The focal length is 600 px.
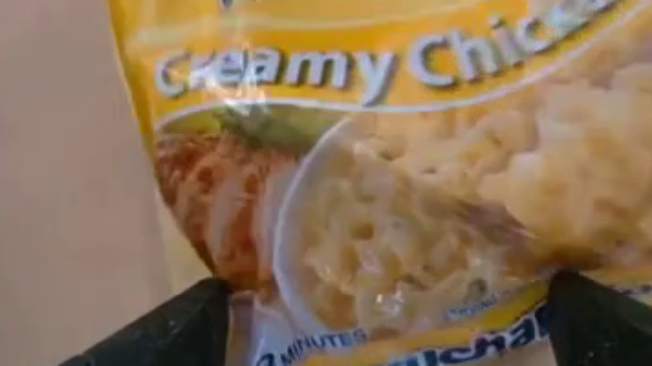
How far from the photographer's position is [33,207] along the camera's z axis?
0.439 feet

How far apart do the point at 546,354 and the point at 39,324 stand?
0.104 m

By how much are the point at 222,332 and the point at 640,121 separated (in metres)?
0.077

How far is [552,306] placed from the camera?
10.5 cm

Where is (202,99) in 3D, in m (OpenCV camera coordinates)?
(-0.021, -0.014, 0.105)

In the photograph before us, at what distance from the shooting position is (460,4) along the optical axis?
10.5 cm

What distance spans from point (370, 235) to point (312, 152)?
0.055ft

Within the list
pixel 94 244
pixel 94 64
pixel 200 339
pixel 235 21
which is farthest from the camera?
pixel 94 64

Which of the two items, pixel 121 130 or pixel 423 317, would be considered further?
pixel 121 130

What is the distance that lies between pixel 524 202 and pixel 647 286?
3.3 centimetres

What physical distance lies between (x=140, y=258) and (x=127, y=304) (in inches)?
0.40

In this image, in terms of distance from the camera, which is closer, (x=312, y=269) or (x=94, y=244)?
(x=312, y=269)

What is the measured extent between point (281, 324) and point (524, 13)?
0.067 m

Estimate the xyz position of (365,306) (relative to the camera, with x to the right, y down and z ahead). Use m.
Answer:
(0.007, 0.021, 0.099)

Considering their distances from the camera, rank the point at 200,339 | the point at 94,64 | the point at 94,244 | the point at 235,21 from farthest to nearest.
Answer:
the point at 94,64, the point at 94,244, the point at 235,21, the point at 200,339

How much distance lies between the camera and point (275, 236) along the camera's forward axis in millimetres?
99

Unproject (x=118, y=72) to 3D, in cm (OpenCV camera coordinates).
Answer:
(-5.2, -2.7, 15.0)

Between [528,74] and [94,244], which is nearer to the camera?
[528,74]

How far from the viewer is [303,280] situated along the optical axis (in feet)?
0.325

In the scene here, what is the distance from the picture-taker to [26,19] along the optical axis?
158mm

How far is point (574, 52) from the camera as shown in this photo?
0.330 feet

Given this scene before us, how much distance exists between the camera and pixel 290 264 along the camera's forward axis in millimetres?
99

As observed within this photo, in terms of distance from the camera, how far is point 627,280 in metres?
0.104
